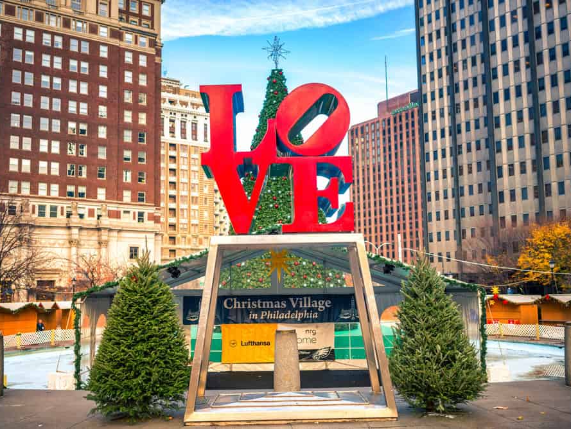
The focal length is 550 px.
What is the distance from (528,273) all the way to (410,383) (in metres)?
66.1

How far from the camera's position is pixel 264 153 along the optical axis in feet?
48.3

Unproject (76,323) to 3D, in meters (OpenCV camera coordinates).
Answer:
(-6.86, 3.55, 18.09)

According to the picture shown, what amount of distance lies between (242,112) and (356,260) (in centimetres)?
538

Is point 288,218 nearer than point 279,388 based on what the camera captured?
No

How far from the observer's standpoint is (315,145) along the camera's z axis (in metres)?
14.9

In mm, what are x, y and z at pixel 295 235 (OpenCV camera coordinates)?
(238, 506, 13657)

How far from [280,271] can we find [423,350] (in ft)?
38.7

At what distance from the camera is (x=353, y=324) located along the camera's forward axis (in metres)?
25.0

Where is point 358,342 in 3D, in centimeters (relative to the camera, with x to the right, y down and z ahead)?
(321, 565, 2446)

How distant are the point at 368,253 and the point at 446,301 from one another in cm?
385

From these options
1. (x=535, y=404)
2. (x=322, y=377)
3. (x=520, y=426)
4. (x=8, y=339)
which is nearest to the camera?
(x=520, y=426)

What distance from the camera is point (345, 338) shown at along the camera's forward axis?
24491mm

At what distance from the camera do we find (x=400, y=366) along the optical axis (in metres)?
12.6

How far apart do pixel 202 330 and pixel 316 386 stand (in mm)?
7516

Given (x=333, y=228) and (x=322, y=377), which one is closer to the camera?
(x=333, y=228)

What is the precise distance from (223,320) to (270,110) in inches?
422

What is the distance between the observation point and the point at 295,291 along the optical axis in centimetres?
2325

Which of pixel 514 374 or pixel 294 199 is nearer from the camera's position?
pixel 294 199

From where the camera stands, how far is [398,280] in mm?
20901

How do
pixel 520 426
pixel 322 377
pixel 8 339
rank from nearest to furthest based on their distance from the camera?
pixel 520 426, pixel 322 377, pixel 8 339

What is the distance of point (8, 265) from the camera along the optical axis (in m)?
70.8

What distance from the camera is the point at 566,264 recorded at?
61.7m
